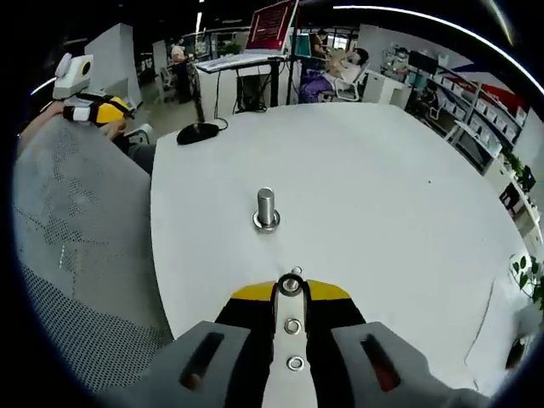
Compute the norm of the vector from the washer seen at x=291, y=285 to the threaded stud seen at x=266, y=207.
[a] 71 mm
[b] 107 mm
b
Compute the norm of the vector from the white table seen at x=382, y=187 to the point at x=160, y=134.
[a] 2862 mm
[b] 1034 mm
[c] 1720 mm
a
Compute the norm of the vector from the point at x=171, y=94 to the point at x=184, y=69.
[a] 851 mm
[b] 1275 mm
a
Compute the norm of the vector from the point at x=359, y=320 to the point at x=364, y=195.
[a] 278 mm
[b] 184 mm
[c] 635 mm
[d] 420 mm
a
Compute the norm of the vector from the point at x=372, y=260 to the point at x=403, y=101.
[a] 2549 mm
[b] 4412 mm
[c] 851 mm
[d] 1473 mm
b
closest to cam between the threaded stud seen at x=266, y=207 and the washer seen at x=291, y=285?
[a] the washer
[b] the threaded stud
a
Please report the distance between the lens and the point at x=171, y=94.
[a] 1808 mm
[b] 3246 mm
b
